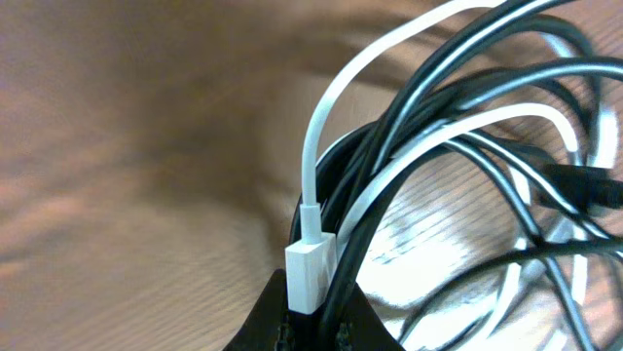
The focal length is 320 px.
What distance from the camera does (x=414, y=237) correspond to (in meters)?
0.15

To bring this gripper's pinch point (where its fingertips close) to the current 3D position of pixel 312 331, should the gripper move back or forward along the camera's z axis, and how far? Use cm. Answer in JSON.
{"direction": "back", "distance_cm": 2.0}

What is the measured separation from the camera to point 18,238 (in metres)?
0.14

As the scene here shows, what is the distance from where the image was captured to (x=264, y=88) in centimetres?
13.6

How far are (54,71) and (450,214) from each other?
184mm

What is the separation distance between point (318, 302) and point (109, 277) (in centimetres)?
11.8

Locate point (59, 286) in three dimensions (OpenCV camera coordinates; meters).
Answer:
(-0.117, 0.051, 0.144)

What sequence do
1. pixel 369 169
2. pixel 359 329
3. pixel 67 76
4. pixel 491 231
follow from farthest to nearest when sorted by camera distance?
pixel 491 231, pixel 67 76, pixel 369 169, pixel 359 329

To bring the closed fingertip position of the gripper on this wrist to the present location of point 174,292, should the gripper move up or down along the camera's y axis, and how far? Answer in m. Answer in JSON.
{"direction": "down", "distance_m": 0.021}

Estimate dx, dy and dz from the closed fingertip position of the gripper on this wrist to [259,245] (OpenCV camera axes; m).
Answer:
(-0.024, -0.002, 0.051)

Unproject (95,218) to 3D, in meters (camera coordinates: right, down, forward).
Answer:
(-0.098, 0.019, 0.140)

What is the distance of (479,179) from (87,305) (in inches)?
7.59

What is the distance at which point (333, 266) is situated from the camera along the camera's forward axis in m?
0.08

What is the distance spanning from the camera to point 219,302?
0.490ft

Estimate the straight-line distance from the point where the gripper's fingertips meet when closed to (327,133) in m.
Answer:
0.07

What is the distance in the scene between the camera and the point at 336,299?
0.244 feet

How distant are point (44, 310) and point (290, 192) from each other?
0.417ft

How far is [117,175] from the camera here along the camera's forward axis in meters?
0.14

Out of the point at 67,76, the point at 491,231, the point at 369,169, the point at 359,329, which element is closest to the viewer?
the point at 359,329

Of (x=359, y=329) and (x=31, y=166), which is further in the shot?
(x=31, y=166)

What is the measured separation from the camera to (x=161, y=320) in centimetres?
14.9

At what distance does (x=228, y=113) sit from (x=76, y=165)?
0.230ft

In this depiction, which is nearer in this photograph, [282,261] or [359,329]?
[359,329]

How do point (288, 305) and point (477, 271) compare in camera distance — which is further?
point (477, 271)

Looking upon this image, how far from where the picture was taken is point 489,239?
152 mm

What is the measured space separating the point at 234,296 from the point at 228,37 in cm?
11.7

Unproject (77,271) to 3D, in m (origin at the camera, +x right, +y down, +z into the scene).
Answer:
(-0.108, 0.044, 0.143)
